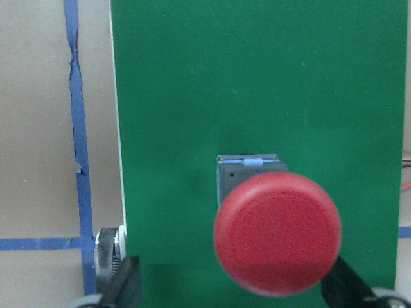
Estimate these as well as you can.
The left/right gap between the gripper fingers and the red cap located at x=277, y=235 measures 0.012 m to the right.
